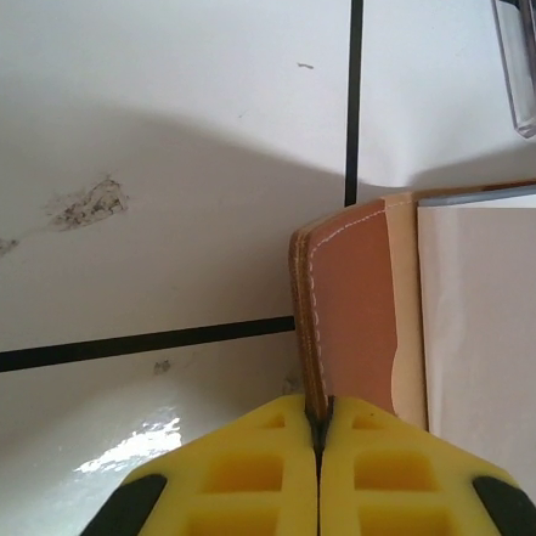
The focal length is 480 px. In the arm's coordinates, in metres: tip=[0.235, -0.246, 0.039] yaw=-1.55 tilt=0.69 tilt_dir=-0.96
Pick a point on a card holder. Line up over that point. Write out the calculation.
Card holder: pixel (345, 299)
Where the gripper would land: (247, 374)
Gap right in the image ≈ 0.021 m
Gap up in the image ≈ 0.019 m
Image right, in the arm's axes = (cos(yaw), sin(yaw)) = (cos(-1.55), sin(-1.55)) = (0.021, -1.000)
Image up, in the arm's axes = (-sin(yaw), cos(yaw)) = (1.000, 0.021)
Move = gap right × image right + gap up × image up = 0.021 × (0.021, -1.000) + 0.019 × (1.000, 0.021) = (0.019, -0.021) m
New position = tip + move = (0.235, -0.246) + (0.019, -0.021) = (0.254, -0.267) m
Distance to move = √(0.019² + (-0.021)²) = 0.028 m
Lined up before moving (within 0.02 m)? 0.028 ≥ 0.02, so no
